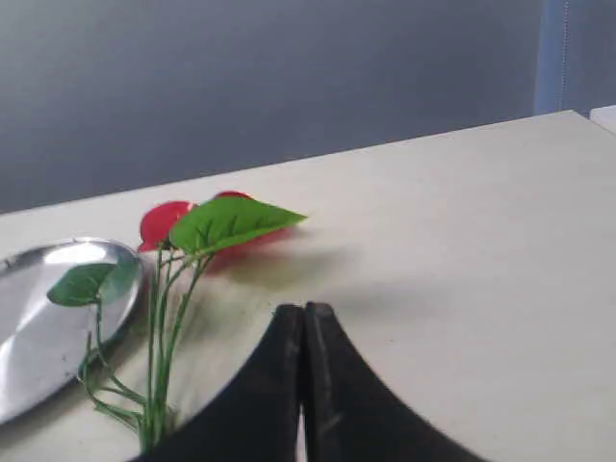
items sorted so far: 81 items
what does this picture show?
it shows a light-coloured table with a silvery round dish, some green stems and leaves, something red behind them, and a dark gripper in the foreground.

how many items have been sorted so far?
81 items have been sorted so far.

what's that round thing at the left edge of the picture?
it's a silvery metal-looking plate or tray.

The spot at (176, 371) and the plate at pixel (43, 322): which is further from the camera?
the plate at pixel (43, 322)

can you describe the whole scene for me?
a pale table stands against a plain grey-blue background, with a round silvery plate or tray at its left edge. next to it is a plant-like item with green stems and leaves, and something red sits behind the leaves. a dark gripper pokes in from the bottom of the picture.

